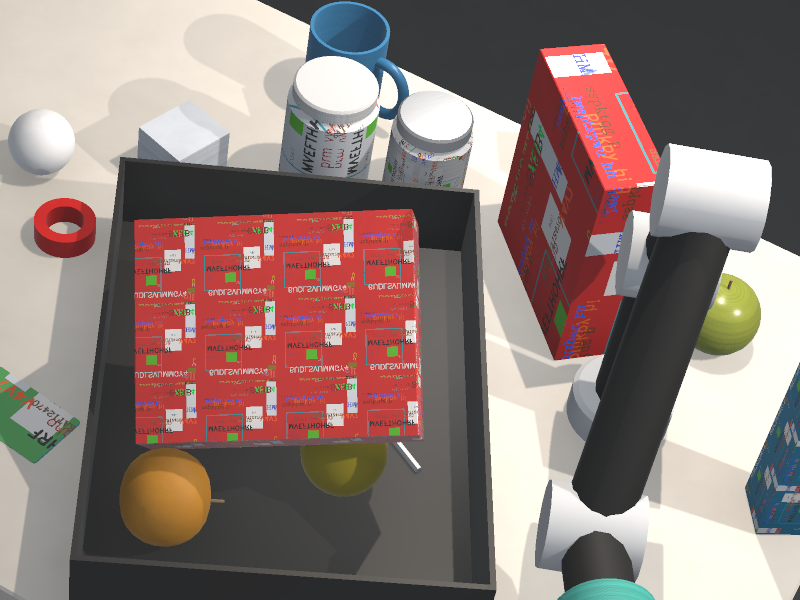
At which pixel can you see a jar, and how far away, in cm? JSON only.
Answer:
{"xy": [330, 119], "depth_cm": 166.6}

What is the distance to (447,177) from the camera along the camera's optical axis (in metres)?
1.73

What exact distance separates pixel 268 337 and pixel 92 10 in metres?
0.56

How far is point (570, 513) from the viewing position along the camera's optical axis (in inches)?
55.30

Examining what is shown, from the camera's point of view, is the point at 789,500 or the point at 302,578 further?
the point at 789,500

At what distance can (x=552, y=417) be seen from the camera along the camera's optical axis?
5.377 feet

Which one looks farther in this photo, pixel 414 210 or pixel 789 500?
pixel 414 210

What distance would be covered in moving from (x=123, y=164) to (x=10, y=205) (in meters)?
0.12

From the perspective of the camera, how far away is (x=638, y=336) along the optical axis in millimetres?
1386

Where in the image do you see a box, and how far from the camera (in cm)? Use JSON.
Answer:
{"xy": [575, 194], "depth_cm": 158.9}

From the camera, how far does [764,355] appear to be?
67.54 inches

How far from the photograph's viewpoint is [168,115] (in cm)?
174.4

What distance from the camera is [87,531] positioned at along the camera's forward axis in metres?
1.50

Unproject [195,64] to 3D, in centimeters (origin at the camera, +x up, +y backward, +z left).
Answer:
(21.7, -186.3, 18.9)

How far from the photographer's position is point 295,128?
66.51 inches

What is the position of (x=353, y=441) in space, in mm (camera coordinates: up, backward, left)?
(-104, -1480, 34)

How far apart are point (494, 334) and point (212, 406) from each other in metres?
0.33

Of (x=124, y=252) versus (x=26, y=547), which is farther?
(x=124, y=252)

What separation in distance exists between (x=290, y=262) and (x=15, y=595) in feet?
1.03
